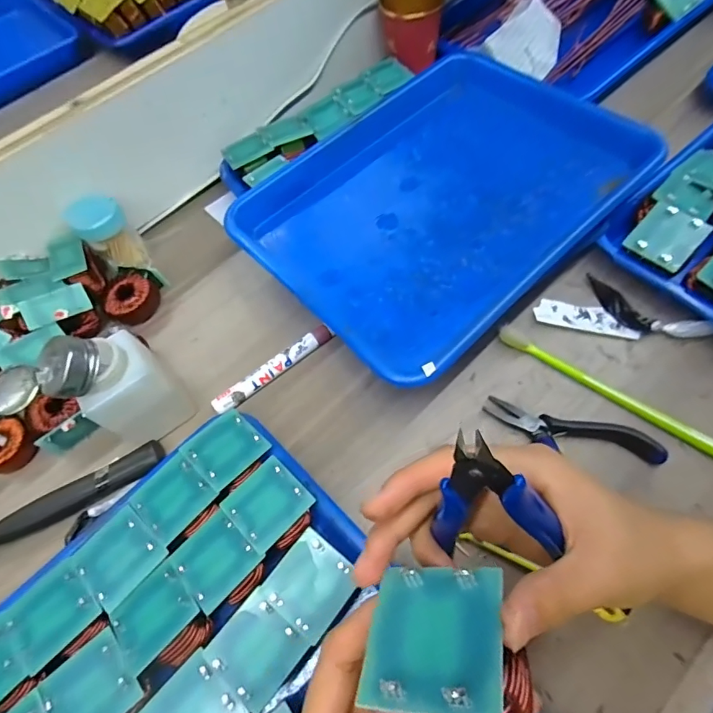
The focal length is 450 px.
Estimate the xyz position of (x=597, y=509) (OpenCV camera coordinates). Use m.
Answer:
(0.095, 0.061, 0.178)

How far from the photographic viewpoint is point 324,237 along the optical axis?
0.41m

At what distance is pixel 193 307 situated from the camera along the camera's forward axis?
43.4cm

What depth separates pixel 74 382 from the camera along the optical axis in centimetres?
28.8

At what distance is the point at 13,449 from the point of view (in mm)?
359

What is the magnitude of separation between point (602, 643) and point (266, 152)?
0.49 m

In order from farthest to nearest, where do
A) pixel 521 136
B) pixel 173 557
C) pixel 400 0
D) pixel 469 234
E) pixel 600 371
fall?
pixel 400 0, pixel 521 136, pixel 469 234, pixel 600 371, pixel 173 557

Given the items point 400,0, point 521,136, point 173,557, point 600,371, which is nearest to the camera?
point 173,557

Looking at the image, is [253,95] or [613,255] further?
[253,95]

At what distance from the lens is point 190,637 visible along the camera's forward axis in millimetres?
274

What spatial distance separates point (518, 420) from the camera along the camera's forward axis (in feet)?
1.12

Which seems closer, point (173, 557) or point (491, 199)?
point (173, 557)

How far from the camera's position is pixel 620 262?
1.262 feet

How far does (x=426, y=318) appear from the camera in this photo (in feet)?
1.18

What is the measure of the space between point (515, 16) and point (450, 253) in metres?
0.32

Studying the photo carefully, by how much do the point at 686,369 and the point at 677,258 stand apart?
0.09 metres

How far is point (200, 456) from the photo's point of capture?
307 mm

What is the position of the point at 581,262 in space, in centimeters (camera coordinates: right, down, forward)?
(20.2, -8.4, 40.2)

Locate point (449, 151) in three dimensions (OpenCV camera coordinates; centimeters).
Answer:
(9.6, -21.0, 46.0)

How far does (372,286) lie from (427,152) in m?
0.18

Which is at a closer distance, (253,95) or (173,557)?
(173,557)

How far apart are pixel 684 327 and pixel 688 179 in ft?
0.43

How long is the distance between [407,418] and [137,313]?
0.873ft
